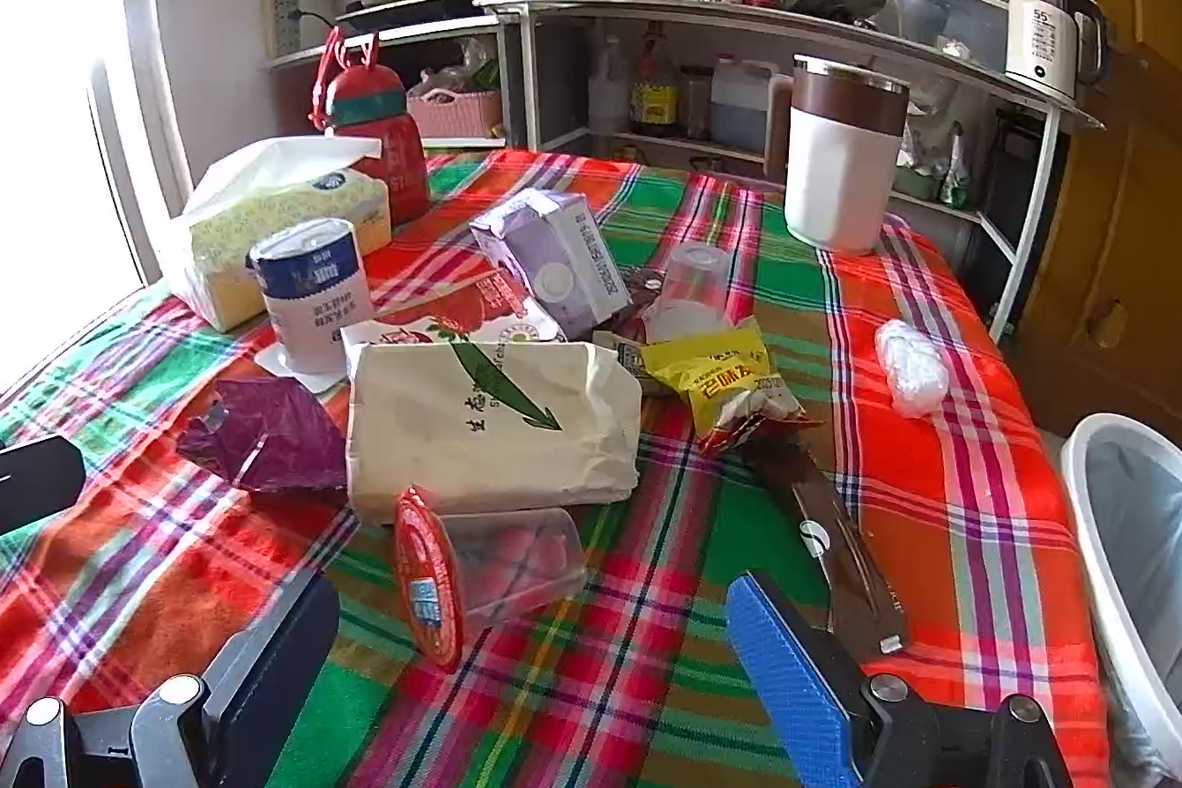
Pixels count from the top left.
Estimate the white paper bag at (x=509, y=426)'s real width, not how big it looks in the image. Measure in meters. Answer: 0.049 meters.
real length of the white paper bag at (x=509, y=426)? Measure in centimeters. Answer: 8.7 centimeters.
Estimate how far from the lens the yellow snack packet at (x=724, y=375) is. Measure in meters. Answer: 0.177 meters.
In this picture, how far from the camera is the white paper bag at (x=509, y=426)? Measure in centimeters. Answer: 15.8 centimeters.
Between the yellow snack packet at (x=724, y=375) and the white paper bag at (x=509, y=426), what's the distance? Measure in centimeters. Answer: 7.7 centimeters.
